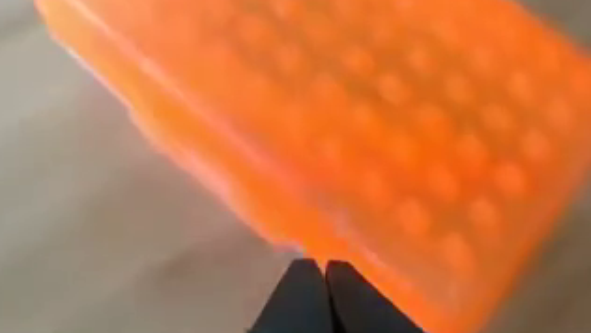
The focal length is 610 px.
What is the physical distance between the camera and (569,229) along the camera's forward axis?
27.6cm

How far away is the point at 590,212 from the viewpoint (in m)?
0.280

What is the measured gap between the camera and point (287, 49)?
0.715 feet

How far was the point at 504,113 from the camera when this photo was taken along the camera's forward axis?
0.721 feet

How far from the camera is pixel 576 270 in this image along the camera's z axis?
0.268 meters

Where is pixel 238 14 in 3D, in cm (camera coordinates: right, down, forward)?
(-2.1, -5.5, 22.1)

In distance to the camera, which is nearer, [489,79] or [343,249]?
[343,249]

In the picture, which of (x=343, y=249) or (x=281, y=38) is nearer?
(x=343, y=249)

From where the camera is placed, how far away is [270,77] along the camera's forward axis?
21.3 cm

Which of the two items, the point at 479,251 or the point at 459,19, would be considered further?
the point at 459,19

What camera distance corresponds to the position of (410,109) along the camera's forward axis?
215 millimetres

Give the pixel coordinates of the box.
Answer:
(330, 83)

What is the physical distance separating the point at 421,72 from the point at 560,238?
0.111 meters

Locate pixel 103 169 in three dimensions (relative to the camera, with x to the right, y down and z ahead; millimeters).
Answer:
(-82, 1, 257)

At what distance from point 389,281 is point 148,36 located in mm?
117

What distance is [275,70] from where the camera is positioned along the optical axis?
214 mm

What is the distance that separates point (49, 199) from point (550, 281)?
21.7 centimetres

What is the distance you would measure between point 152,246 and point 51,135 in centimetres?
6.7
